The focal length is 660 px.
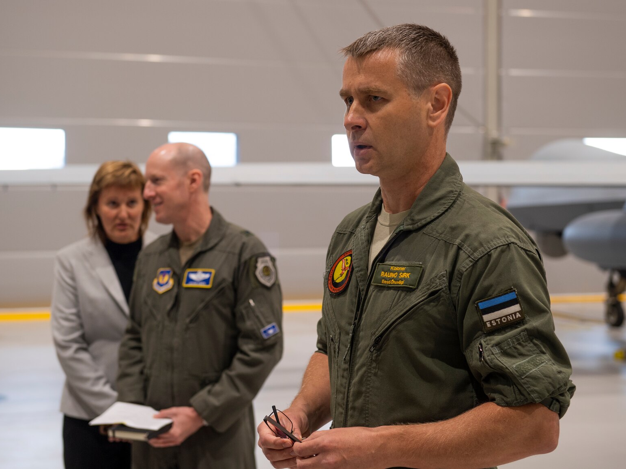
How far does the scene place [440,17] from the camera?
474 inches

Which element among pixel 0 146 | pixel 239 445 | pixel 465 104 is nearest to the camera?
pixel 239 445

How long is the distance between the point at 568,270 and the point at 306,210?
17.5 feet

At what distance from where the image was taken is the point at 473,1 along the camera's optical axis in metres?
12.2

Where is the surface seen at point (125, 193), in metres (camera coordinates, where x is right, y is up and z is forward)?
(-0.81, 0.18, 2.80)

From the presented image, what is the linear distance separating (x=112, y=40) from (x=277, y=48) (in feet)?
9.12

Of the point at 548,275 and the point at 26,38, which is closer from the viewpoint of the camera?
the point at 26,38

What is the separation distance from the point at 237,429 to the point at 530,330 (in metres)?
1.59

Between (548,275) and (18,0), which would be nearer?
(18,0)

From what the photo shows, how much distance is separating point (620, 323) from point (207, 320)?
8.41 m

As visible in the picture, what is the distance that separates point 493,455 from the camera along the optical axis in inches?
43.3

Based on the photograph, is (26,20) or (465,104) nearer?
(26,20)

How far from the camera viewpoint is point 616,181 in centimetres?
605

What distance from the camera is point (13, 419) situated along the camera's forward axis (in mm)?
5067

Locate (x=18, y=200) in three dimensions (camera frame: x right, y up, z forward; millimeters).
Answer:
(-4708, 537, 10415)

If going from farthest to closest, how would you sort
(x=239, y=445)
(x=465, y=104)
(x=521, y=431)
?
(x=465, y=104), (x=239, y=445), (x=521, y=431)

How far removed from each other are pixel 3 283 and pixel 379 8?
7940 mm

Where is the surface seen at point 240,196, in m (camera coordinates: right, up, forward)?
(-1.25, 0.66, 11.30)

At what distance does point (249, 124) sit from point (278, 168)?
5.78m

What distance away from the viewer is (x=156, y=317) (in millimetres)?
2421

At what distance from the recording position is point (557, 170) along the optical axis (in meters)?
6.01

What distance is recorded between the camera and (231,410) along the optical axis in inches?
91.8

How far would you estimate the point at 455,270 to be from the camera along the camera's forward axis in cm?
116
